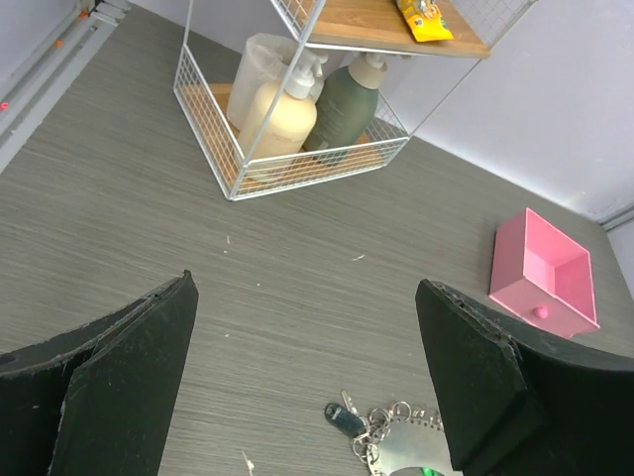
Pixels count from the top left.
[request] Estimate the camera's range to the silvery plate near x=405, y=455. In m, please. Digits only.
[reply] 0.437
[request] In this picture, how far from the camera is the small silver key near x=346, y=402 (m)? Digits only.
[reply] 0.438
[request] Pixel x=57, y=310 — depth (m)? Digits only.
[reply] 0.361
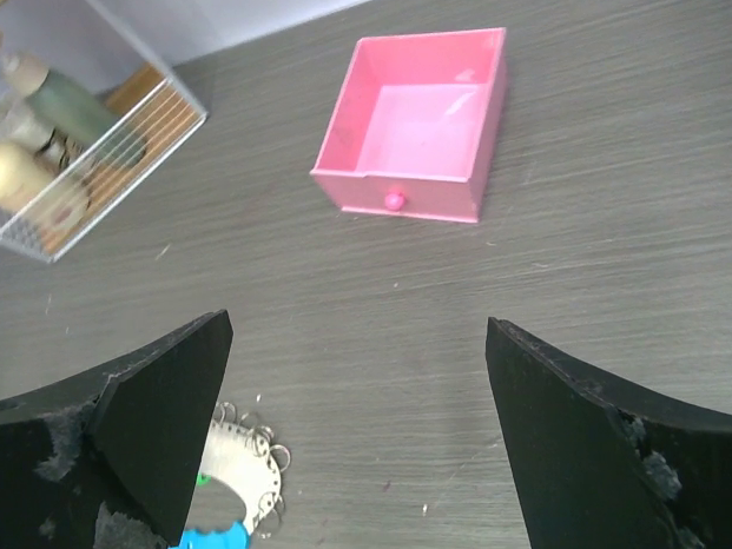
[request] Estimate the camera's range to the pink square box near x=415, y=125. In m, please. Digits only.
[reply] 0.498
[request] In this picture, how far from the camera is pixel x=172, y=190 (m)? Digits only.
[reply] 0.602
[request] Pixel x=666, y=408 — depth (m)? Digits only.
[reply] 0.075
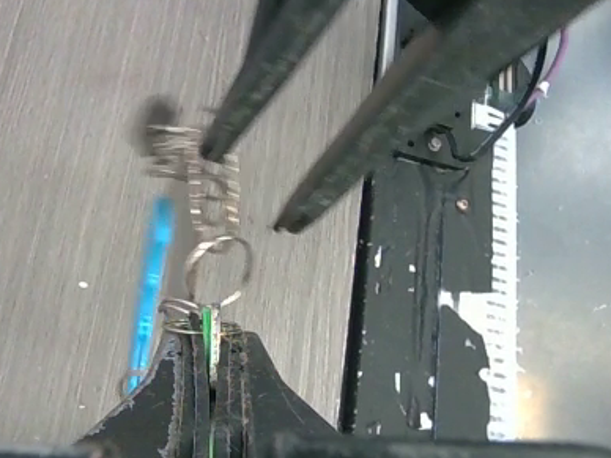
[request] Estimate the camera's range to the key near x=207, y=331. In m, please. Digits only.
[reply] 0.133
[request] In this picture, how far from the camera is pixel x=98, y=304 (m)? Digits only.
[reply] 0.397
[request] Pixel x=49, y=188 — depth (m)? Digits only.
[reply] 0.412
